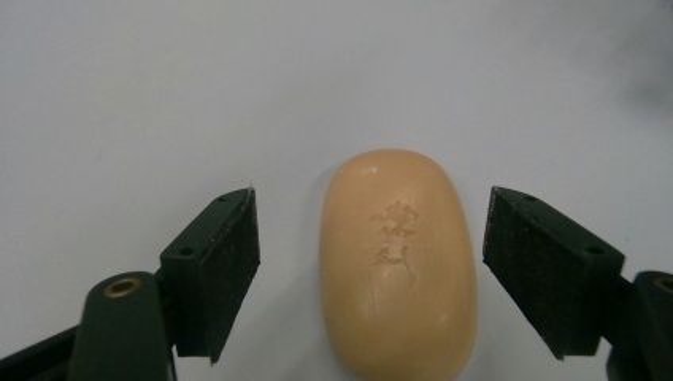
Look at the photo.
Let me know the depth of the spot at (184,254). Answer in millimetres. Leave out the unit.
70

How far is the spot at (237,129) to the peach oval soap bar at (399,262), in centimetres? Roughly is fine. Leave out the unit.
11

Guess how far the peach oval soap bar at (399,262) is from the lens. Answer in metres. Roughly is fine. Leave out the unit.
0.12

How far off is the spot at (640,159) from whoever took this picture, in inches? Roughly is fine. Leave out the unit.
6

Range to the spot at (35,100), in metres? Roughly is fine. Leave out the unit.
0.20

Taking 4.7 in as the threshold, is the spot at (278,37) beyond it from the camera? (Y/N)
Y.

